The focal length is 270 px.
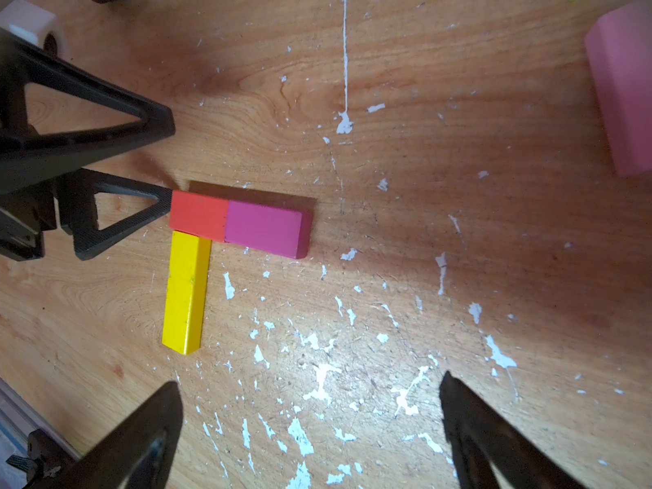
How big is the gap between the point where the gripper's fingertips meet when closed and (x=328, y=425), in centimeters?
10.7

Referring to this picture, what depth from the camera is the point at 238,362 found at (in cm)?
21.2

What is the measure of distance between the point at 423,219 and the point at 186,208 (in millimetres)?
174

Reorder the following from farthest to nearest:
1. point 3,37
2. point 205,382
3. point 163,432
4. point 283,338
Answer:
1. point 205,382
2. point 283,338
3. point 3,37
4. point 163,432

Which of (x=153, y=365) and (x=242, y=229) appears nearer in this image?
(x=242, y=229)

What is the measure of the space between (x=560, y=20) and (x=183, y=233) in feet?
0.84

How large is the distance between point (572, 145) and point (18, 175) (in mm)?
255

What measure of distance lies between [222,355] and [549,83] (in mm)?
259

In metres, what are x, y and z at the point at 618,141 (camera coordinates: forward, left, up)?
(0.120, -0.121, 0.040)

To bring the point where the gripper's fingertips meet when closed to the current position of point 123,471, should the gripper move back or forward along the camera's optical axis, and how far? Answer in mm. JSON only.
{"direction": "back", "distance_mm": 30}

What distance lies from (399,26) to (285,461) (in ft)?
0.90

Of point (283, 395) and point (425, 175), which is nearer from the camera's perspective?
point (425, 175)

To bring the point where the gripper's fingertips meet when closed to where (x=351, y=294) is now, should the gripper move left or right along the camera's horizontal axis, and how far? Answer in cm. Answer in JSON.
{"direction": "right", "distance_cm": 2.0}

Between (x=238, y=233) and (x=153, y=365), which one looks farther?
(x=153, y=365)

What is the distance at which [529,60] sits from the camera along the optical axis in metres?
0.14

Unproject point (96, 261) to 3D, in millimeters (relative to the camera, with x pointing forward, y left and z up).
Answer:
(287, 251, -17)

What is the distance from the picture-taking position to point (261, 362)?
204 millimetres

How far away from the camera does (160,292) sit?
24.8 centimetres

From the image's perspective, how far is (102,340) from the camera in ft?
0.93

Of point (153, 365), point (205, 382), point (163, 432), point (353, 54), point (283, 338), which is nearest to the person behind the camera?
point (163, 432)

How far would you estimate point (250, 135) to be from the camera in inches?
8.08

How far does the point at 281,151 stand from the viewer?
19.5 centimetres

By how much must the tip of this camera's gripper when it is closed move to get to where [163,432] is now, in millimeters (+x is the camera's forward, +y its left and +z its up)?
(-13, 46, -5)

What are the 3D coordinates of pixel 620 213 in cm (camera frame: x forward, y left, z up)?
(12.7, -12.9, 1.3)

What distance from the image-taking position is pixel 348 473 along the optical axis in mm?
178

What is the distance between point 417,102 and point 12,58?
201 mm

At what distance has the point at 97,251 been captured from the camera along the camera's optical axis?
0.20m
